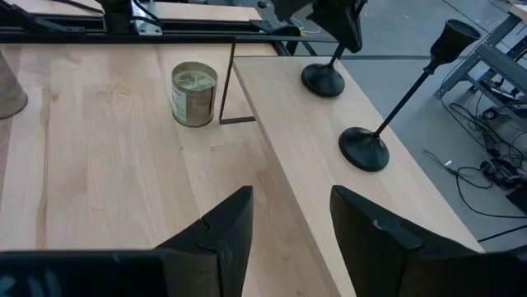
<question>Whats the length of the can seen at (194, 77)
Give it in inches.</question>
<answer>4.4 inches</answer>
<question>will need to grip the can seen at (194, 77), how wide is it
Give it in inches.</question>
<answer>2.8 inches</answer>
<question>What's the camera depth reading for the can seen at (194, 77) in inches?</question>
<answer>17.9 inches</answer>
